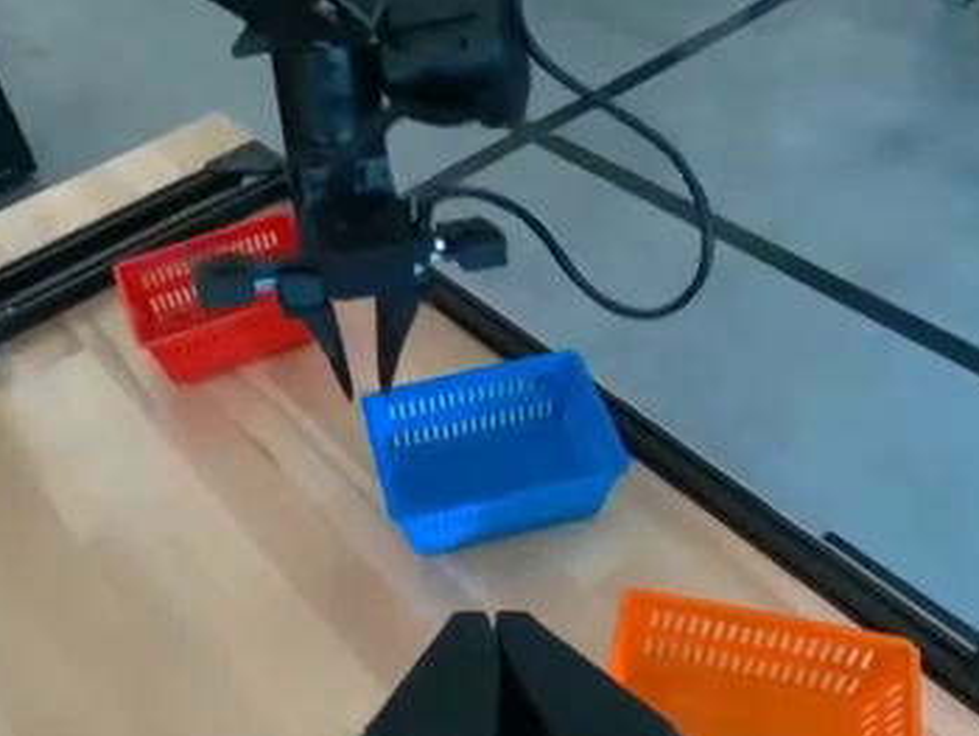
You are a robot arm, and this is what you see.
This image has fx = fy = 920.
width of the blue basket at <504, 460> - 16.0 cm
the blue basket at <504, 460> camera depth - 64.9 cm
